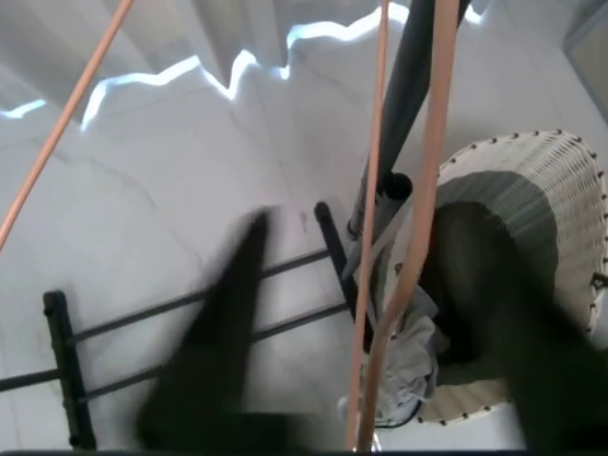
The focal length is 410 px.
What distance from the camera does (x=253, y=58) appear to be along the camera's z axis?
1.171 metres

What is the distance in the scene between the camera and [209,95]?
1162mm

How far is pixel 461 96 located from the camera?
1.140 m

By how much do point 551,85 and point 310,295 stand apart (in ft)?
3.032

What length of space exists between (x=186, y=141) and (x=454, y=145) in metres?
0.736

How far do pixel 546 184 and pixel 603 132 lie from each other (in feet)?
1.826

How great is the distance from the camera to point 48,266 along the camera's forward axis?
3.571 ft

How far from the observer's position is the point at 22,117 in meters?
1.166

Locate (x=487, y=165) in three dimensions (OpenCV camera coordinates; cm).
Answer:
(34.4, -11.8, 74.5)

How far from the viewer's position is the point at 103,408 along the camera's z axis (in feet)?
3.339

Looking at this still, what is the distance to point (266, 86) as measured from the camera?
1.161 m

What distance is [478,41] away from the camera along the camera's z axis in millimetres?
1172

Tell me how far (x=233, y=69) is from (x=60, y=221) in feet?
2.021

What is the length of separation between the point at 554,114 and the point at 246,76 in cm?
88.8

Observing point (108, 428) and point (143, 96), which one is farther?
point (143, 96)

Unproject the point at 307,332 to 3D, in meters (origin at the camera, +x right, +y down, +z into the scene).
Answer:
(0.010, 0.263, 1.033)

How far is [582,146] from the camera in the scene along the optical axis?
65.4cm

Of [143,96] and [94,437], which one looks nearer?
[94,437]

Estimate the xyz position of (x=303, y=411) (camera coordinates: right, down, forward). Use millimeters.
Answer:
(0, 447, 998)

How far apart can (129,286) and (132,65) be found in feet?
1.946

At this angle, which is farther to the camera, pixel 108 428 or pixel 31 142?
pixel 31 142
